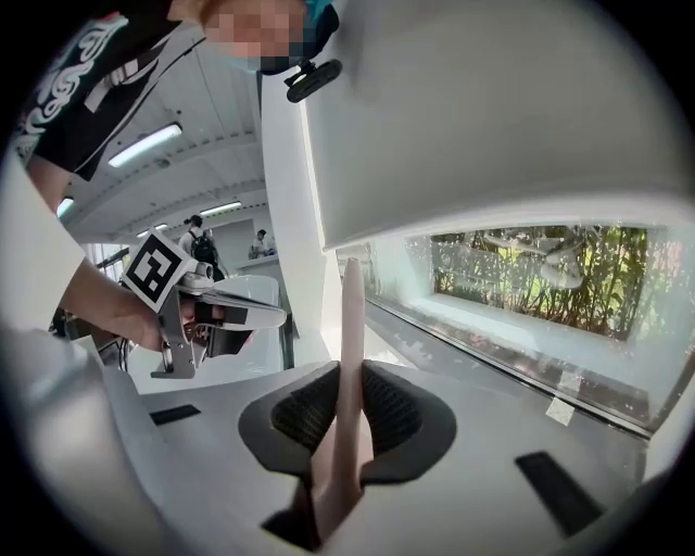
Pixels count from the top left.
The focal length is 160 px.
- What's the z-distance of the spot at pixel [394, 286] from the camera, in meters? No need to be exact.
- About 0.80 meters.
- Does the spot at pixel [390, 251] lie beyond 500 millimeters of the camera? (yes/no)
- Yes.
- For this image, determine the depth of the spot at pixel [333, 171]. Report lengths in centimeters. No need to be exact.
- About 34 centimeters.
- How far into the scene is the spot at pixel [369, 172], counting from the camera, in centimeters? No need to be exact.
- About 21 centimeters.
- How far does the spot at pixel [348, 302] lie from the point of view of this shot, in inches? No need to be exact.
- About 4 inches.
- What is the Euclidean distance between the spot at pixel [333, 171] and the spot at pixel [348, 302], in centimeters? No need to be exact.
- About 36 centimeters.
